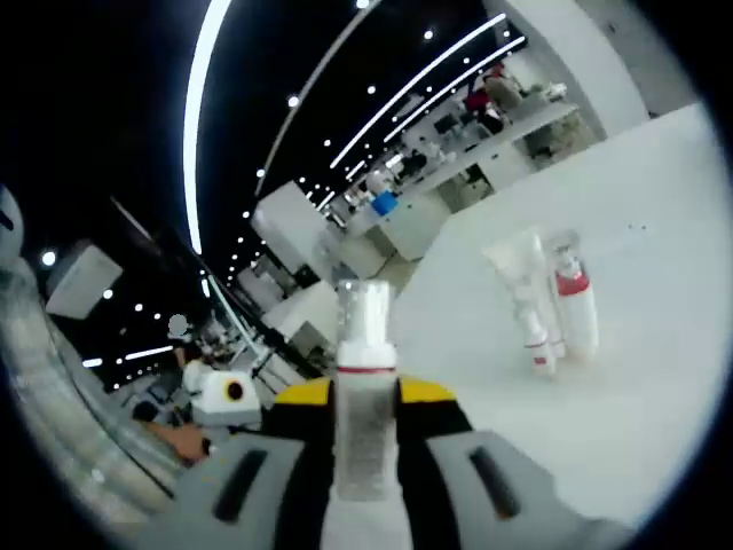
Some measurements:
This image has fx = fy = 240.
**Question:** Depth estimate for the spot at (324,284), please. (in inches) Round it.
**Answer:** 83 in

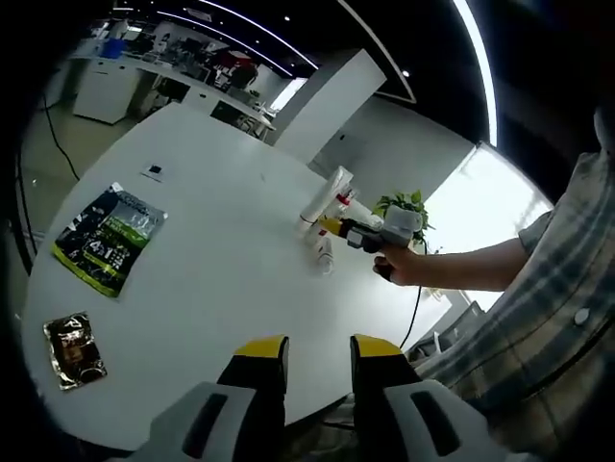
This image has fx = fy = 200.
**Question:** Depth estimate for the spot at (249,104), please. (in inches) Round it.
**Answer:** 111 in

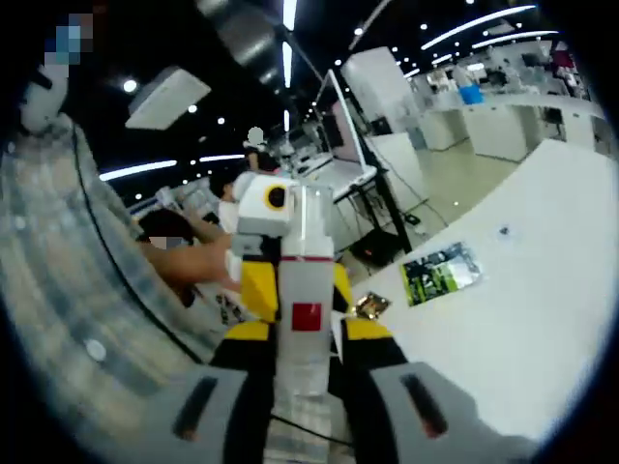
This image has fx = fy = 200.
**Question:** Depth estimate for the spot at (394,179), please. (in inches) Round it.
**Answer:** 67 in

